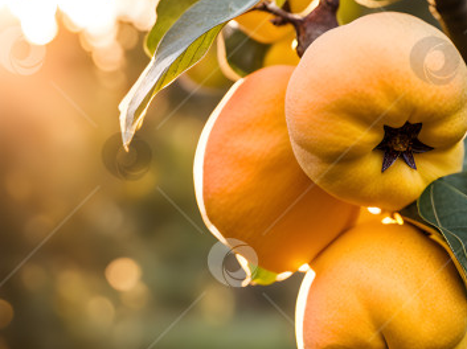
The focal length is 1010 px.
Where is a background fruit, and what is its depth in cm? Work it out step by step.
Position in the image: (263, 177)
Endpoints: (232, 90), (295, 270)
Span in the image = √((295 - 232)² + (270 - 90)²) = 191 px
Actual span ≈ 8.4 cm
Depth = focal length · actual span / span in the image = 1010 · 8.4 / 191 = 44.4 cm
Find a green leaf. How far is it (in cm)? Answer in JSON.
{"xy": [185, 46], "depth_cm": 39.9}
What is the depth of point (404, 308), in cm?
41.6
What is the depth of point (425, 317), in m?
0.416
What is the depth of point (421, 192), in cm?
42.9
